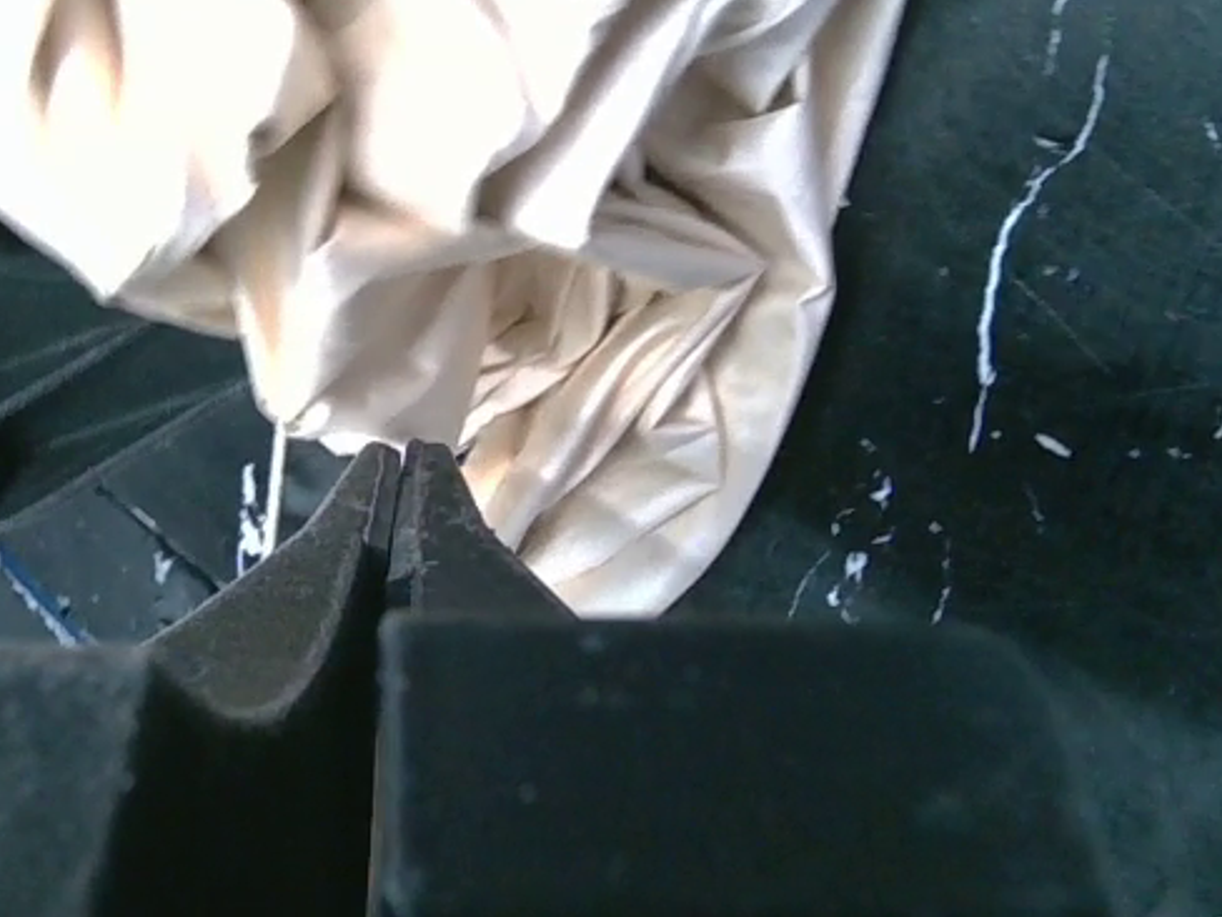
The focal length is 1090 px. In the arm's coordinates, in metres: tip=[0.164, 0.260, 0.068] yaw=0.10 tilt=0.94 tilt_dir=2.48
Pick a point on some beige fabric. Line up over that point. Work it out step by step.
Beige fabric: at (379, 18)
Spot straight below the gripper: (595, 390)
Gap right in the image ≈ 0.016 m, ignoring height (the point only appears left of the landing spot because of the viewpoint)
Gap up in the image ≈ 0.059 m
Image right, in the arm's axes = (cos(yaw), sin(yaw)) = (cos(0.10), sin(0.10)) = (0.995, 0.100)
Image up, in the arm's axes = (-sin(yaw), cos(yaw)) = (-0.100, 0.995)
Move = gap right × image right + gap up × image up = 0.016 × (0.995, 0.100) + 0.059 × (-0.100, 0.995) = (0.010, 0.060) m
Goal = tip + move = (0.164, 0.260) + (0.010, 0.060) = (0.174, 0.320) m
Length of the move = √(0.010² + 0.060²) = 0.061 m
Already lined up (within 0.02 m)? 0.061 ≥ 0.02, so no
